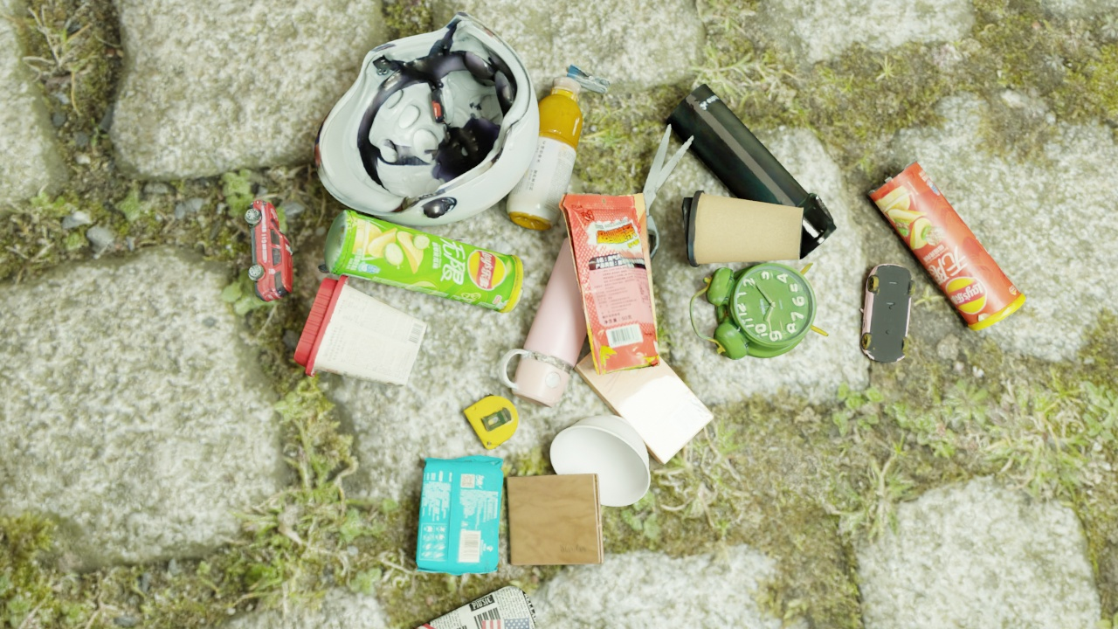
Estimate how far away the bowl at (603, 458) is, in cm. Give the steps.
Edges: (549, 459), (649, 459)
Actual span parallel to the image plane ≈ 11.4 cm
Span in pixels = 649 − 549 = 100 px
Focal length ≈ 800 px
Depth = focal length × actual span ÷ span in pixels = 800 × 11.4 ÷ 100 = 91.2 cm
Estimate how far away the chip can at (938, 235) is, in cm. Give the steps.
Edges: (893, 177), (1003, 319)
Actual span parallel to the image plane ≈ 22.2 cm
Span in pixels = √((1003 − 893)² + (319 − 177)²) = 180 px
Depth = focal length × actual span ÷ span in pixels = 800 × 22.2 ÷ 180 = 98.7 cm
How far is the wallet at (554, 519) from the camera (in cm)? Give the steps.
Edges: (508, 518), (601, 518)
Actual span parallel to the image plane ≈ 10.5 cm
Span in pixels = 601 − 508 = 93 px
Depth = focal length × actual span ÷ span in pixels = 800 × 10.5 ÷ 93 = 90.3 cm
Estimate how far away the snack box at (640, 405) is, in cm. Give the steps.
Edges: (586, 355), (676, 453)
Actual span parallel to the image plane ≈ 15.9 cm
Span in pixels = √((676 − 586)² + (453 − 355)²) = 133 px
Depth = focal length × actual span ÷ span in pixels = 800 × 15.9 ÷ 133 = 95.6 cm
